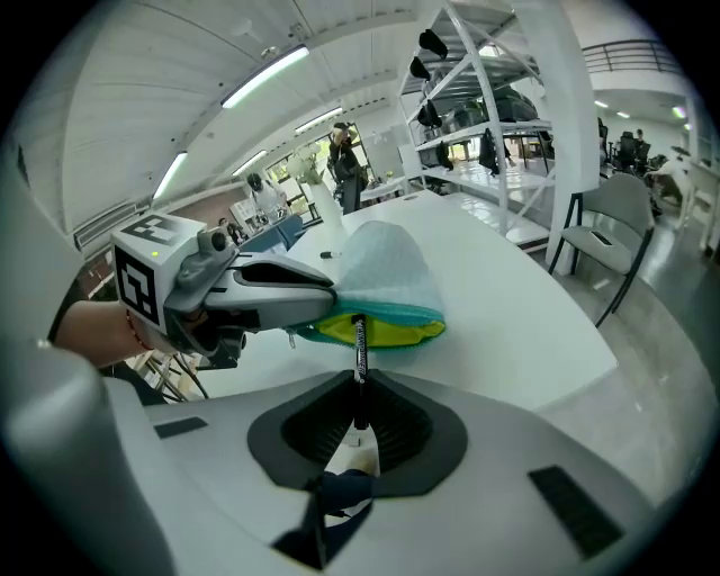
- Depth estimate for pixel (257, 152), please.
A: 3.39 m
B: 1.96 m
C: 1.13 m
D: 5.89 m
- A
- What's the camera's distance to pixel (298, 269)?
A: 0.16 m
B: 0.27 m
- A
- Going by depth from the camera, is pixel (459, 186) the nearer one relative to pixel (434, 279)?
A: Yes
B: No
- B
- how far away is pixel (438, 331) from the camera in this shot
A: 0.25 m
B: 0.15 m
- B
